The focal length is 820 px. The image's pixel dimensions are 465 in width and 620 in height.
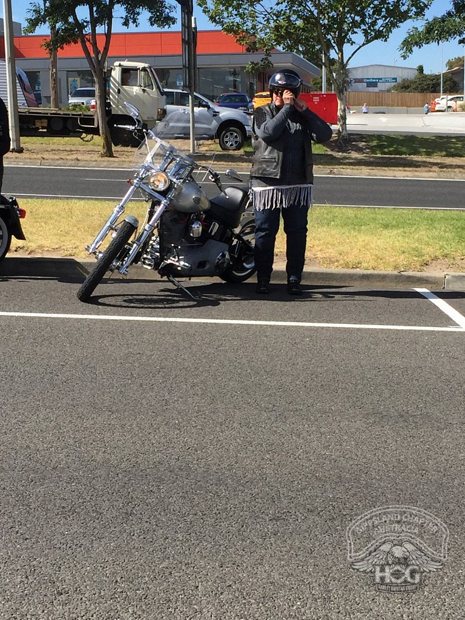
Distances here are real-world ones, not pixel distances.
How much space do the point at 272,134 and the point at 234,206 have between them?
857mm

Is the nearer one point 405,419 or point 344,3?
point 405,419

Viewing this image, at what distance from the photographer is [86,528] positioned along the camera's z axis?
3.40 metres

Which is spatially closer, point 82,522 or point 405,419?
point 82,522

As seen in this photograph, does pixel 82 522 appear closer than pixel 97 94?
Yes

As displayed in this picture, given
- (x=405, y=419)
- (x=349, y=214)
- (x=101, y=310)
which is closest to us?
(x=405, y=419)

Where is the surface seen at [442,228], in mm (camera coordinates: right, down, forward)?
(2768, -1075, 10883)

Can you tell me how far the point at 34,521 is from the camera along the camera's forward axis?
11.3 ft

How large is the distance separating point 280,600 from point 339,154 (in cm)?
2392

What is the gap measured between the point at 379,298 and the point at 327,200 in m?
8.73

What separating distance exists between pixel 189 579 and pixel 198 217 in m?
4.96

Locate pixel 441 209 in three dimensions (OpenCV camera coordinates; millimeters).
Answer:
(3851, -1861, 15227)

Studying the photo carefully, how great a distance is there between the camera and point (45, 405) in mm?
4773

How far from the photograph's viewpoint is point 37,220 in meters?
10.7

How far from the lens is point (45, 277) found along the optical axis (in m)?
8.48

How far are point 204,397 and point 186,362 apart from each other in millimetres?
723

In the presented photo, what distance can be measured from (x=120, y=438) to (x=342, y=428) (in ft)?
3.95

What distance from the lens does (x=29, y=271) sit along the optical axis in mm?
8594

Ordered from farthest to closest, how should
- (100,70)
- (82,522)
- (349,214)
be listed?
(100,70)
(349,214)
(82,522)

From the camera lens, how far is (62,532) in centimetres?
336

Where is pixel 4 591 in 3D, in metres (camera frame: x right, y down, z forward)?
(-0.82, 1.01, 2.96)

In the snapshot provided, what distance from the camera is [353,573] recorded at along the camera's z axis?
10.3ft

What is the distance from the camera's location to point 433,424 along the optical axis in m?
4.60
